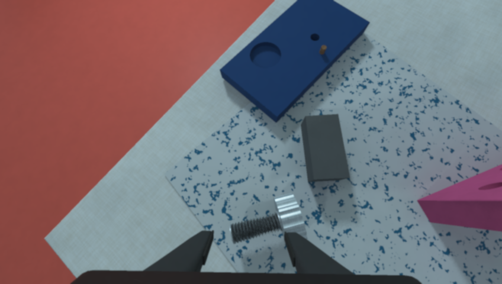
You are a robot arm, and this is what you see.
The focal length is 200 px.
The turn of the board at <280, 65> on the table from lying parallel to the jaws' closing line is 48 degrees.
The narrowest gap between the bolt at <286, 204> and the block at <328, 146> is 2.2cm.
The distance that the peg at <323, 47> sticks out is 0.7cm.
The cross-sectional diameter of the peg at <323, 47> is 0.5cm.
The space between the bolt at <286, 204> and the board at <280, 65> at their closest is 7.2cm.
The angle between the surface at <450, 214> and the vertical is 0 degrees.
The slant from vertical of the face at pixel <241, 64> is 90 degrees.
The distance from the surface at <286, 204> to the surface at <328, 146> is 6.4cm.
